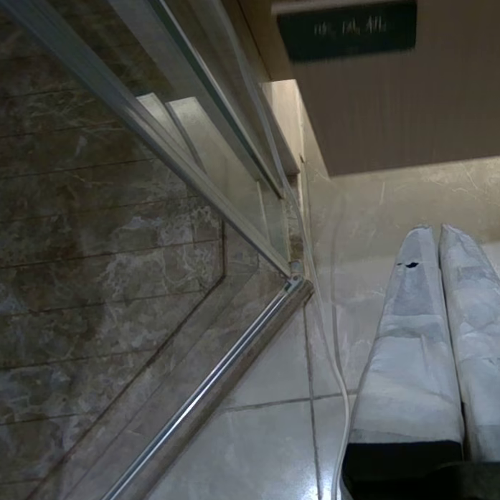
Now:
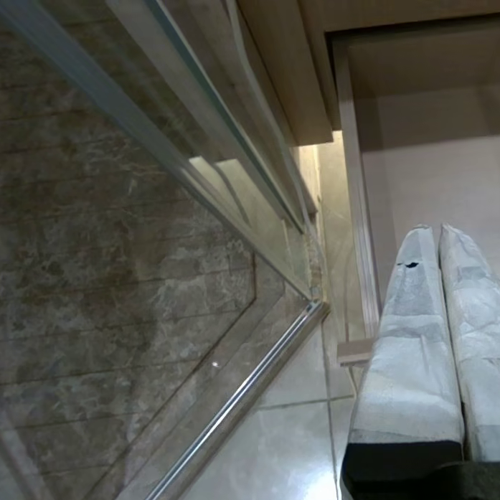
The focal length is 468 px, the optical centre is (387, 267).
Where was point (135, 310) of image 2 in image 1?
[79, 290]
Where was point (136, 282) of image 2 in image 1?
[81, 258]
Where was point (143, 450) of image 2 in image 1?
[83, 460]
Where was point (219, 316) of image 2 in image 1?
[179, 297]
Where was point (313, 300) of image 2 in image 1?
[292, 277]
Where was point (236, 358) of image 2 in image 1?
[198, 347]
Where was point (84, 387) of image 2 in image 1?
[12, 383]
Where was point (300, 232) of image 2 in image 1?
[279, 197]
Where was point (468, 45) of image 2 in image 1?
out of view
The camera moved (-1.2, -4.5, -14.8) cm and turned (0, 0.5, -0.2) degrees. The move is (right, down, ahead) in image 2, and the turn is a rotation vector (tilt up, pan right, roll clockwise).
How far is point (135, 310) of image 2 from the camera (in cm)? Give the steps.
Match in image 1: (79, 290)
Lens distortion: small
Corrected for the turn = (79, 290) rotated by (0, -0.5, 0.2) degrees = (73, 289)
Parallax in x = 73 − 135 = -62 px
Pixels from centre = 73 − 387 = -314 px
Depth = (focal length × move right − pixels from centre × move ahead) ÷ parallax = (468 × (-1.2) − (-314) × (-14.8)) ÷ (-62) = (-561.6 − 4647.2) ÷ (-62) = -5208.8 ÷ (-62) = 84.0 cm
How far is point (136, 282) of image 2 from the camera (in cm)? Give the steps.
Match in image 1: (81, 258)
Lens distortion: small
Corrected for the turn = (81, 258) rotated by (0, -0.5, 0.2) degrees = (75, 257)
Parallax in x = 75 − 136 = -61 px
Pixels from centre = 75 − 387 = -312 px
Depth = (focal length × move right − pixels from centre × move ahead) ÷ parallax = (468 × (-1.2) − (-312) × (-14.8)) ÷ (-61) = (-561.6 − 4617.6) ÷ (-61) = -5179.2 ÷ (-61) = 84.9 cm
